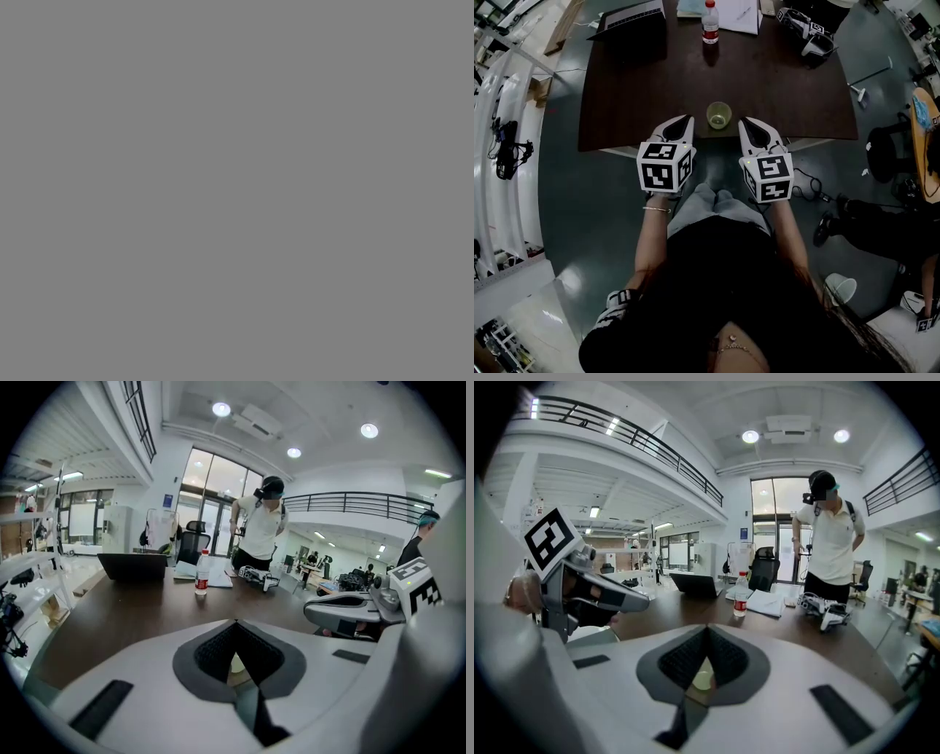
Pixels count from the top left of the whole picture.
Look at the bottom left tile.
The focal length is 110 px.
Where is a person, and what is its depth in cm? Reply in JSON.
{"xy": [258, 527], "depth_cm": 95.8}
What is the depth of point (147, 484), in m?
2.297
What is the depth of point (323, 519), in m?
3.184
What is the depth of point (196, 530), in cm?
153.4
